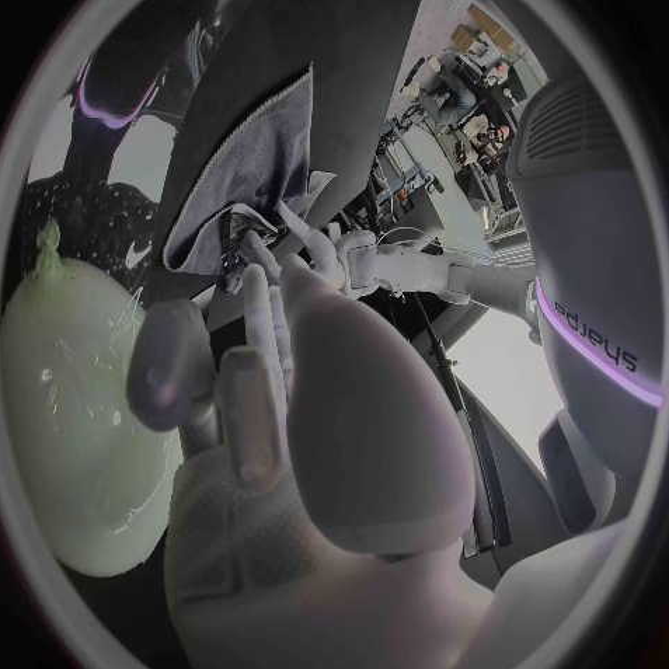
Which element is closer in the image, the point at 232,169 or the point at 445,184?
the point at 232,169

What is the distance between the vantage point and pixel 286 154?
180 millimetres

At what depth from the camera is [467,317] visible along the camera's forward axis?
240.1 centimetres

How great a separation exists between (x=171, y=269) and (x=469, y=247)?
3188 mm

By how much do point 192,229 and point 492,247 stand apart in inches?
137.41

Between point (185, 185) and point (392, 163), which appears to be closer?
point (185, 185)

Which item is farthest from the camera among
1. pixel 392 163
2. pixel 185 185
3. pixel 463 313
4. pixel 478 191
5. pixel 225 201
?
pixel 463 313

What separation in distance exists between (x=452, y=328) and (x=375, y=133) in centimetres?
279.8

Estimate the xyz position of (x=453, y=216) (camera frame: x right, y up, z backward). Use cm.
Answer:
(174.6, 137.4, -223.6)

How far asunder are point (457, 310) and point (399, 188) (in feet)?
7.291

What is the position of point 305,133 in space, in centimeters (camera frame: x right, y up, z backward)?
(-3.3, 19.0, -17.3)

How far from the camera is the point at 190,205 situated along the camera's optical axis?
13.3 centimetres

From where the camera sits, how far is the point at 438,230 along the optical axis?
1209 mm

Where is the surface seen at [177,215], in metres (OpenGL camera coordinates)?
(-0.153, 0.094, -0.131)

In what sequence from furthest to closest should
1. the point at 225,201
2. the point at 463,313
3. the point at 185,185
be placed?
the point at 463,313
the point at 225,201
the point at 185,185

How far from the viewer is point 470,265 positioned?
46.9cm

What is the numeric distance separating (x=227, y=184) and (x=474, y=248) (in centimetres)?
319.0

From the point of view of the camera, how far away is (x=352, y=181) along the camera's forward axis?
16.51 inches

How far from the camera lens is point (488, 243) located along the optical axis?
7.290 ft

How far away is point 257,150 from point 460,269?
1.865ft

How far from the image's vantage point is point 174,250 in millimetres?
154

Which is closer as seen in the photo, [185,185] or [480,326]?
[185,185]

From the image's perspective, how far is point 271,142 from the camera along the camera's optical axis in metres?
0.152
